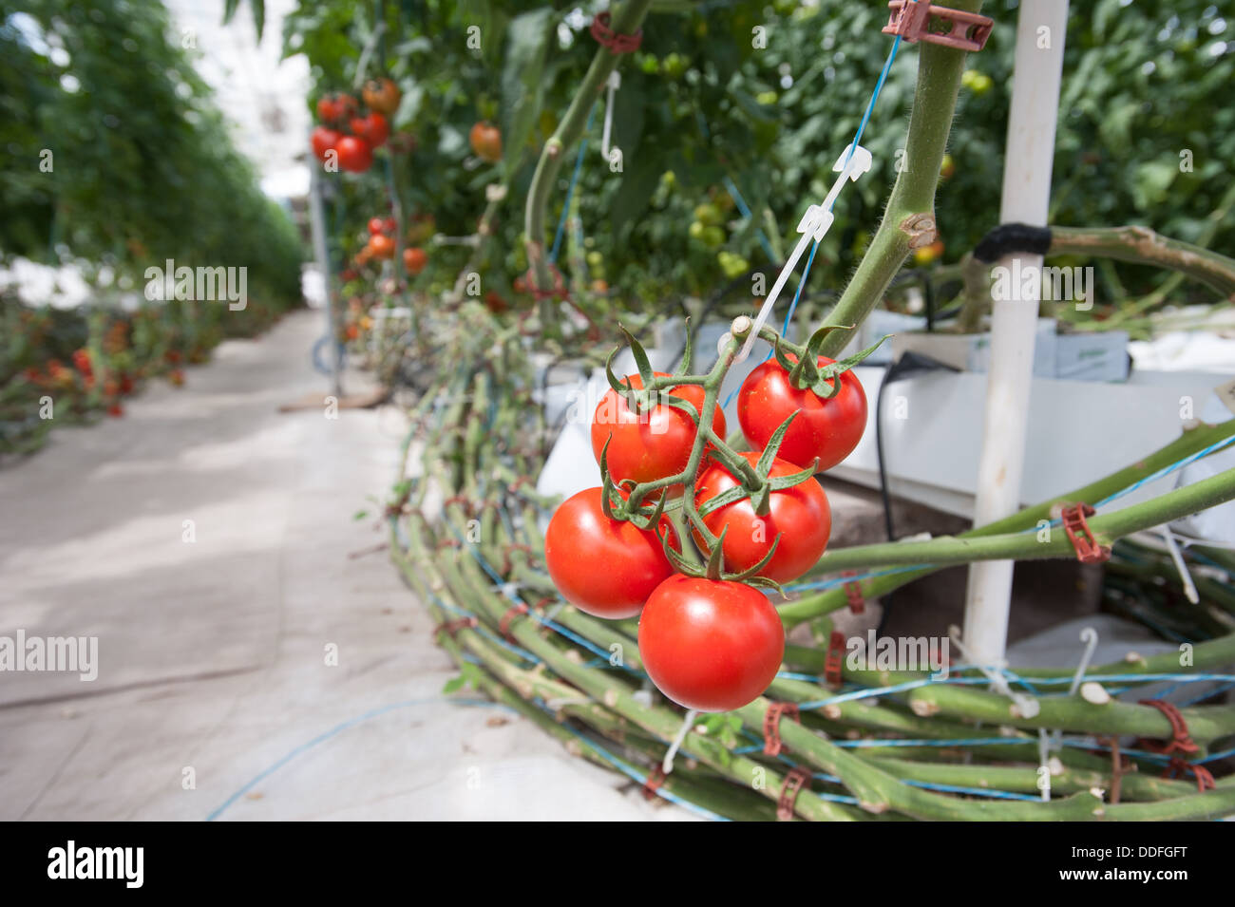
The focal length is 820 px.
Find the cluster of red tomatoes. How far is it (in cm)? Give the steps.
Location: (750, 535)
Endpoints: (641, 658), (819, 357)
Span in pixels = √((819 - 641)² + (658 - 357)²) = 350 px
True span ≈ 16.0 cm
Depth = focal length × true span / span in pixels = 820 × 16.0 / 350 = 37.5 cm
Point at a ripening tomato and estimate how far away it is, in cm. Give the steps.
Location: (711, 642)
Endpoints: (640, 617), (779, 668)
Span in pixels = √((779 - 640)² + (668 - 617)²) = 148 px
True span ≈ 6.4 cm
Depth = focal length × true span / span in pixels = 820 × 6.4 / 148 = 35.5 cm
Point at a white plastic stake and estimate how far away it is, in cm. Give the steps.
Location: (810, 231)
Endpoints: (733, 362), (863, 147)
Span in pixels = √((863 - 733)² + (362 - 147)²) = 251 px
True span ≈ 12.0 cm
Depth = focal length × true span / span in pixels = 820 × 12.0 / 251 = 39.2 cm
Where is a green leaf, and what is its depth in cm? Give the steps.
Location: (523, 79)
Endpoints: (507, 170), (534, 10)
Span in pixels = √((534 - 507)² + (170 - 10)²) = 162 px
True span ≈ 15.1 cm
Depth = focal length × true span / span in pixels = 820 × 15.1 / 162 = 76.4 cm
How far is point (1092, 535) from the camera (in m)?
0.503
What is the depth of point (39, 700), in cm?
92.8
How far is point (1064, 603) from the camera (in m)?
1.009
